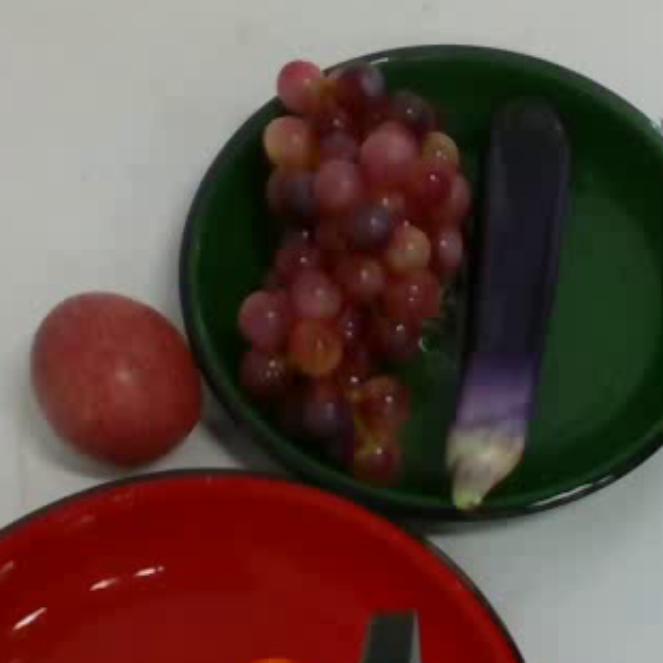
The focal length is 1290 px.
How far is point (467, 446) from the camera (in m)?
0.472
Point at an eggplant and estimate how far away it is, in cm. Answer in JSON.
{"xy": [525, 173], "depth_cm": 52.6}
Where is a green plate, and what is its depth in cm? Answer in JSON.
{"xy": [644, 290], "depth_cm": 55.1}
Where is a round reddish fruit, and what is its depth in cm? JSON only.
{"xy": [114, 372], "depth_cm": 46.3}
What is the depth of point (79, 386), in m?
0.462
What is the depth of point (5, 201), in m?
0.550
